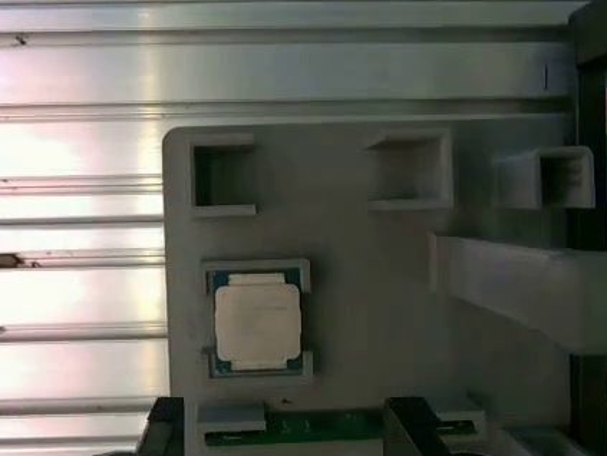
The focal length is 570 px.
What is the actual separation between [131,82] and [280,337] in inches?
6.12

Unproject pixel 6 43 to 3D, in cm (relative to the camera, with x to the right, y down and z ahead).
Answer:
(-16.0, -9.9, 28.7)

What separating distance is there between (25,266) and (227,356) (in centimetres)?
12.0

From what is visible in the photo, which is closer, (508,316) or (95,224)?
(508,316)

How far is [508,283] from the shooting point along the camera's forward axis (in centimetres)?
22.6

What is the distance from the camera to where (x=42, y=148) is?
0.291m

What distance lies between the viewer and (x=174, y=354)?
0.977 feet

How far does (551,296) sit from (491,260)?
56mm

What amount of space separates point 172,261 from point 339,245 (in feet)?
0.289

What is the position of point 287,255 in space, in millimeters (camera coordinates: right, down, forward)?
(-9, 14, 303)

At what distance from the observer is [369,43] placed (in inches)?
12.15

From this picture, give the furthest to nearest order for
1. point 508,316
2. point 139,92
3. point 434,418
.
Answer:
point 139,92
point 508,316
point 434,418

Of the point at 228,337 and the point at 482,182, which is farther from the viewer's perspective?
the point at 482,182

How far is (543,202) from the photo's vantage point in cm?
30.3

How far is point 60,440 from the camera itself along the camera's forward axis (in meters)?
0.301

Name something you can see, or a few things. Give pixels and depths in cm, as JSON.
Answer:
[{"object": "memory stick", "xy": [325, 425], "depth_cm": 29.7}]

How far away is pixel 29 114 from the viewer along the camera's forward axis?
0.950 feet

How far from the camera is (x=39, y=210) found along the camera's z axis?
29.3cm
